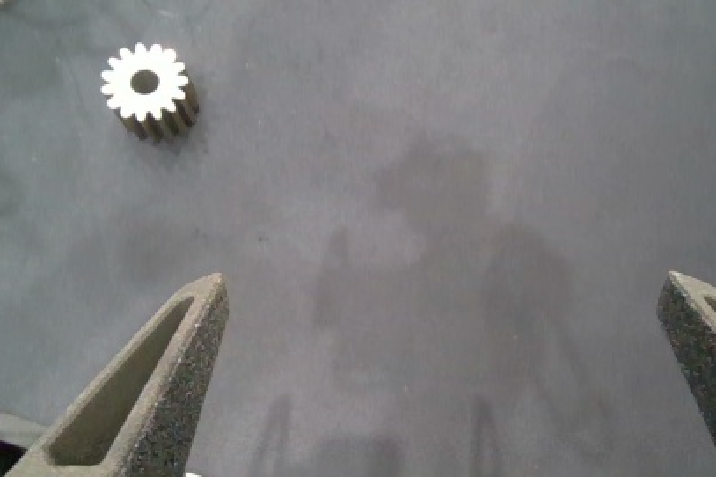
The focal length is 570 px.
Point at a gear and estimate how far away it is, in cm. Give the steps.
Position in the image: (146, 87)
Edges: (109, 108), (187, 76)
Span in pixels = sqrt((187 - 109)^2 + (108 - 76)^2) = 84 px
Real span: about 4.1 cm
Depth = focal length * real span / span in pixels = 570 * 4.1 / 84 = 27.8 cm
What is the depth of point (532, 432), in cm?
29.6
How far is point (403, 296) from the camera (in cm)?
30.2
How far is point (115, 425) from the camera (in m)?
0.09
